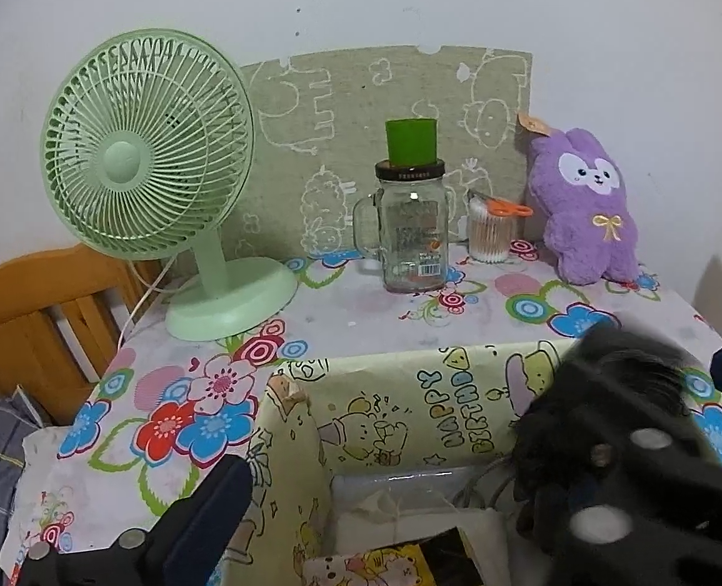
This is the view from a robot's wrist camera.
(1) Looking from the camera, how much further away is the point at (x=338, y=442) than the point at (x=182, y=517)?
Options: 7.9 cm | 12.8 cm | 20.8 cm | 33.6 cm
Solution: 12.8 cm
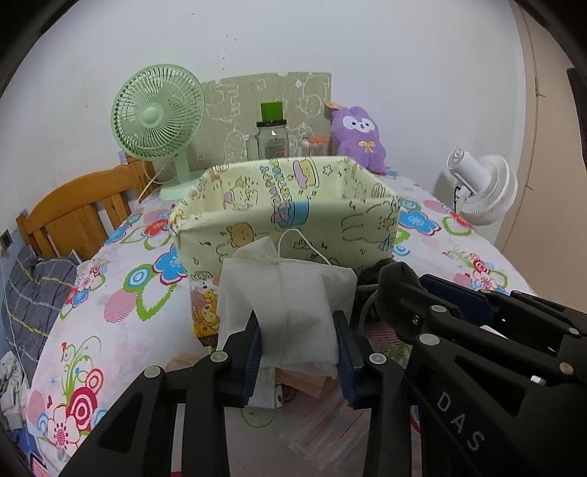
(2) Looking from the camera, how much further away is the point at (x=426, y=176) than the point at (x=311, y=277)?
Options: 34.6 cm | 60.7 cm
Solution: 60.7 cm
